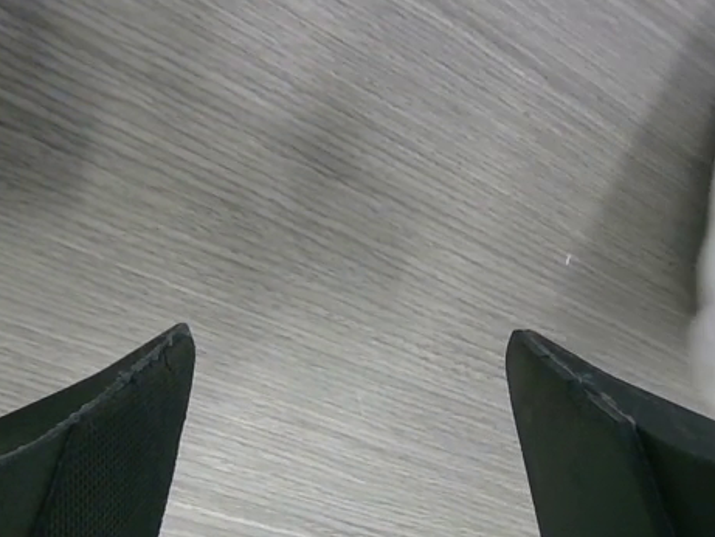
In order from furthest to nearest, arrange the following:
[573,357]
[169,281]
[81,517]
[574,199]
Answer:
[574,199] → [169,281] → [573,357] → [81,517]

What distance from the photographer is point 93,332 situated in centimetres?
19.9

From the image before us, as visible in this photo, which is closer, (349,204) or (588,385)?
(588,385)

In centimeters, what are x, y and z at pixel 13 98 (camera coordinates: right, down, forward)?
(-10.0, -4.9, 17.7)

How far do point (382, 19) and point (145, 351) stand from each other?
0.132 metres

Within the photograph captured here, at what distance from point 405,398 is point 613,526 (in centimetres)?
14.5

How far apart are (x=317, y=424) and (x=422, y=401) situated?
4.2cm

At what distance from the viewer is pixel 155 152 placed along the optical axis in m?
0.190

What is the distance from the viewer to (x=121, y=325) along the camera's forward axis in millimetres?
200

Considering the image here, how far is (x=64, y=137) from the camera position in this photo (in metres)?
0.183

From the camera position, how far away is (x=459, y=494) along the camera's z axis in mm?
254

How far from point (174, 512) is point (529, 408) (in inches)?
5.83

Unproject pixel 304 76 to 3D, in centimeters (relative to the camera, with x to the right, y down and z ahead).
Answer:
(-1.7, -6.2, 19.7)

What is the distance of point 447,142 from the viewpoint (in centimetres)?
21.5

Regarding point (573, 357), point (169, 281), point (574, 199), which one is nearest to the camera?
point (573, 357)

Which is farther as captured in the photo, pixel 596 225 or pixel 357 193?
pixel 596 225

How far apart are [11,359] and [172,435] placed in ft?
0.296

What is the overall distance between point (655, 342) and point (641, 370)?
0.014 m

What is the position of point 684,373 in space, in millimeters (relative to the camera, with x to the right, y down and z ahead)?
(148, 47, 271)

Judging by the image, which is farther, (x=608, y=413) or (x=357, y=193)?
(x=357, y=193)

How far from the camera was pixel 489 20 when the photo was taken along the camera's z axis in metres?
0.208

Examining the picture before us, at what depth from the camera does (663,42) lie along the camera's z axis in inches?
8.96

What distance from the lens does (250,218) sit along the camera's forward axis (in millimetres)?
203
